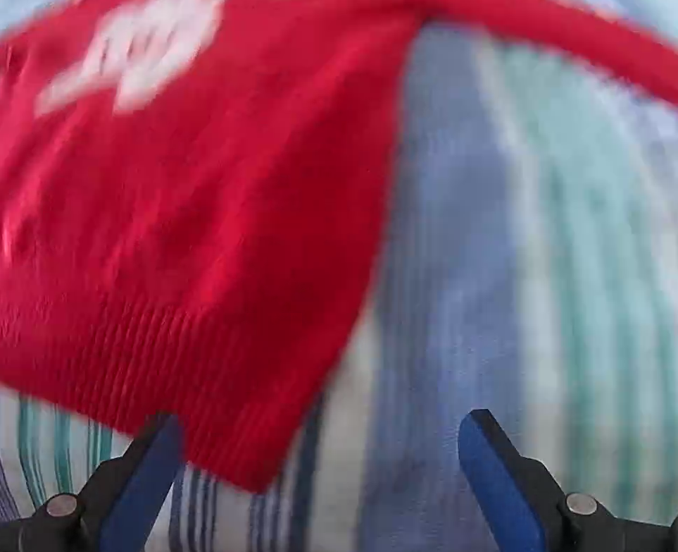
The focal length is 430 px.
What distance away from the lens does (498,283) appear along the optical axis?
5.79 inches

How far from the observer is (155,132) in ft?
0.61

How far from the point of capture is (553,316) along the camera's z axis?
13.9 centimetres

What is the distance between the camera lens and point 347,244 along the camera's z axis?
15.3cm

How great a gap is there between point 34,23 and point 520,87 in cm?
49.6

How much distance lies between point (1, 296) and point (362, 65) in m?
0.20

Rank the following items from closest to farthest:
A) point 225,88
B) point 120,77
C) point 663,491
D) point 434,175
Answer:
1. point 663,491
2. point 434,175
3. point 225,88
4. point 120,77

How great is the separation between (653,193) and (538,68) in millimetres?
109

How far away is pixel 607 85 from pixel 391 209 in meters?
0.19

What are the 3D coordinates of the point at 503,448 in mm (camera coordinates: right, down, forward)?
(37, 38, 88)

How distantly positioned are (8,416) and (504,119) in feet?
0.86

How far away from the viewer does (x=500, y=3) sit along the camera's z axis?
0.839 feet

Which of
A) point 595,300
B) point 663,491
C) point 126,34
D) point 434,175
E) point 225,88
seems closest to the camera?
point 663,491

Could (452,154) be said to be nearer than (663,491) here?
No

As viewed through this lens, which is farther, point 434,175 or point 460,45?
point 460,45

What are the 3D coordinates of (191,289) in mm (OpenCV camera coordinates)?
(-50, 4, 141)

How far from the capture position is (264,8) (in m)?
0.27

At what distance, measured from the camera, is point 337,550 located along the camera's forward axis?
0.11 meters

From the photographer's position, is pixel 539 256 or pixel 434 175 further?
pixel 434 175

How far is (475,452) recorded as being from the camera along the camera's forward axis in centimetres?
9.6

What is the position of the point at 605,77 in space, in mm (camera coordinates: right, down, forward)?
(174, -131, 224)

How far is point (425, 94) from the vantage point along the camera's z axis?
20.5 centimetres

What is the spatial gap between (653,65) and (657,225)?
0.541 ft
